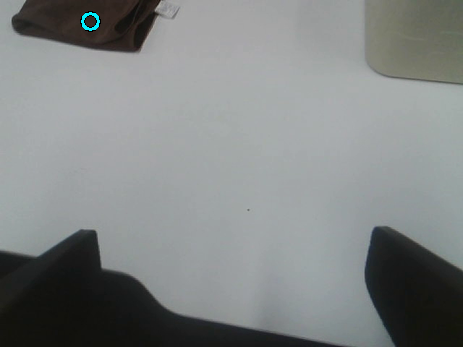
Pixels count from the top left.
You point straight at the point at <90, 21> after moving 17 centimeters to the left and 7 centimeters up.
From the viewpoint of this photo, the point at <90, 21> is 47 centimeters away.
